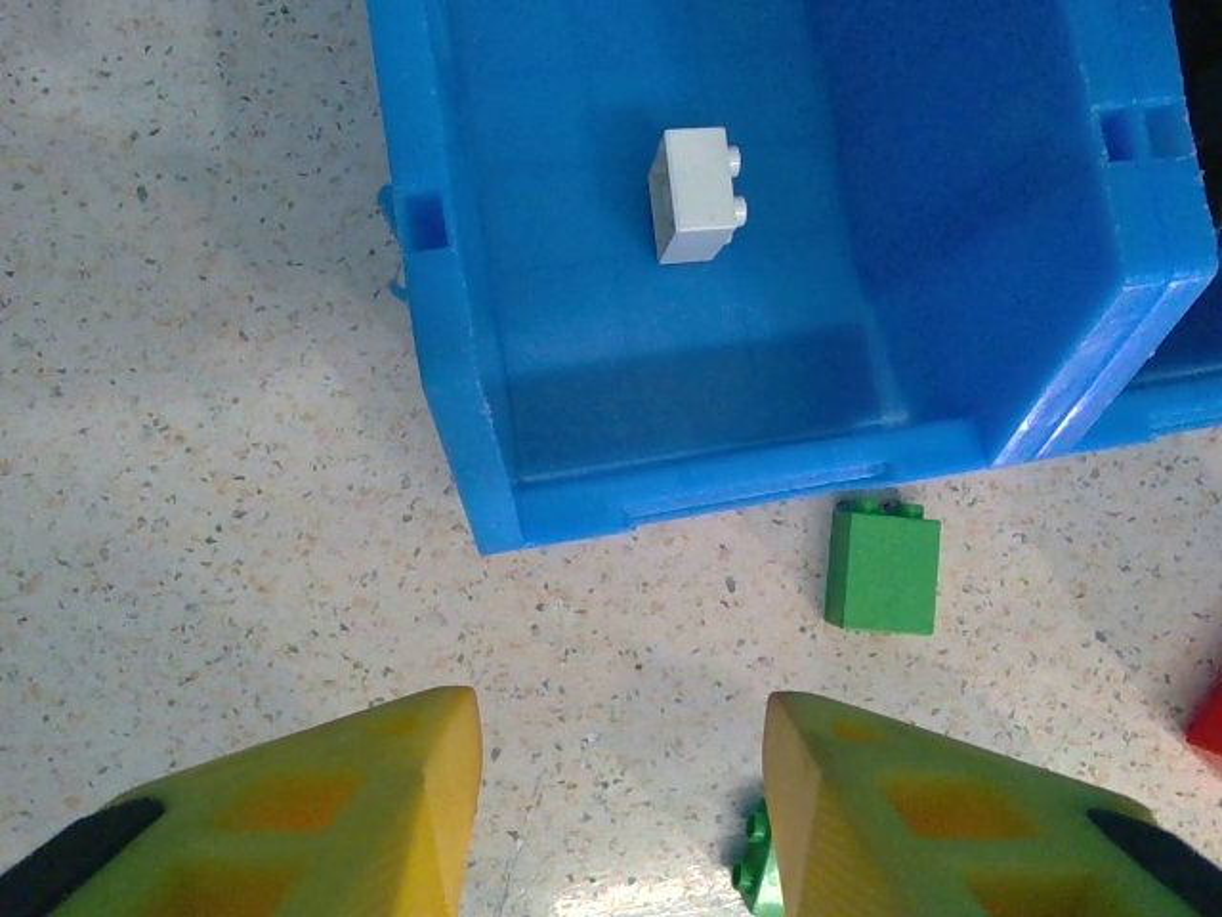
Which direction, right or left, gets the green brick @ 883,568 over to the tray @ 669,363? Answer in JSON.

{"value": "left"}

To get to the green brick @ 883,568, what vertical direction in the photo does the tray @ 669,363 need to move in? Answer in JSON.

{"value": "down"}

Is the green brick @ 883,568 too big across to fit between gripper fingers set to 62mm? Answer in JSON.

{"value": false}

